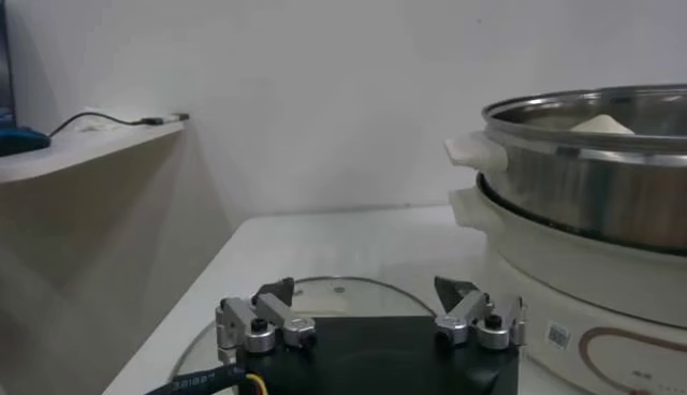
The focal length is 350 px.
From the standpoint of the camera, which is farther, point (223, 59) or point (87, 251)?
point (87, 251)

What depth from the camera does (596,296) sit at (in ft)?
0.85

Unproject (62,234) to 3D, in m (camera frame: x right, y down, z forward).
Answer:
(-0.655, 0.078, 0.804)

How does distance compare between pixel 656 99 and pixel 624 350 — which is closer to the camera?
pixel 624 350

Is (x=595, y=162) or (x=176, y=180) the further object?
(x=176, y=180)

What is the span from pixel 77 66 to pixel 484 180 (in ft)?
2.54

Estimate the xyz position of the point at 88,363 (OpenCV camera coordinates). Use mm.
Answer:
(-702, 441, 948)

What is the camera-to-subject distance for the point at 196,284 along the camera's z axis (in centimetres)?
52.1

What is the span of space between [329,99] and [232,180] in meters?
0.26

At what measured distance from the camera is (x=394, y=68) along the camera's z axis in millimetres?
620

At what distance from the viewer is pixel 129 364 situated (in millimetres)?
384

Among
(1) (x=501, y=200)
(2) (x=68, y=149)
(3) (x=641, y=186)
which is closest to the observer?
(3) (x=641, y=186)

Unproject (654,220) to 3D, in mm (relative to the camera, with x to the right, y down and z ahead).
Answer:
(190, 12, 215)

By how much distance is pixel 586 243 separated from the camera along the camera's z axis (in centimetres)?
24.5

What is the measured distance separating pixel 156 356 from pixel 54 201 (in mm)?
609

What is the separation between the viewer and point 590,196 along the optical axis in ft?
0.77

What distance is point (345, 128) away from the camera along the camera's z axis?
2.193 ft

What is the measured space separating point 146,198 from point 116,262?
7.69 inches

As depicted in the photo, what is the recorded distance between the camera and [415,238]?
1.903 feet

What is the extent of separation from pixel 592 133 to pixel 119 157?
2.646ft

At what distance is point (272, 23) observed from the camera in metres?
0.61

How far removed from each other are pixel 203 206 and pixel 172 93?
23.3 centimetres

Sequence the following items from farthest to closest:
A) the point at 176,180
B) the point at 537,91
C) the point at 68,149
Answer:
the point at 176,180
the point at 537,91
the point at 68,149
